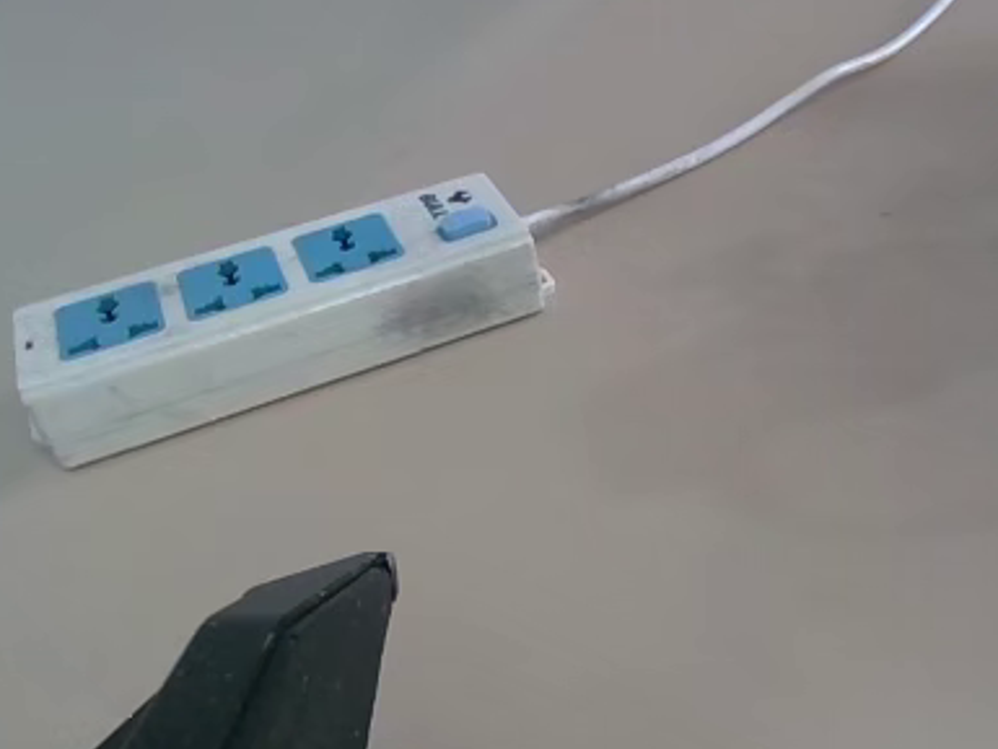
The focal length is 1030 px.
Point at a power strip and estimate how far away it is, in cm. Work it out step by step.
Pixel: (130, 361)
Edge pixels: (22, 394), (526, 233)
Size in the image = sqrt((526 - 22)^2 + (394 - 233)^2) = 529 px
Real size ≈ 17.3 cm
Depth = focal length * real size / size in the image = 1030 * 17.3 / 529 = 33.7 cm
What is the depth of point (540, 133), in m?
0.476
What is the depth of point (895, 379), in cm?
34.6
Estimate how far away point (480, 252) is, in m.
0.362
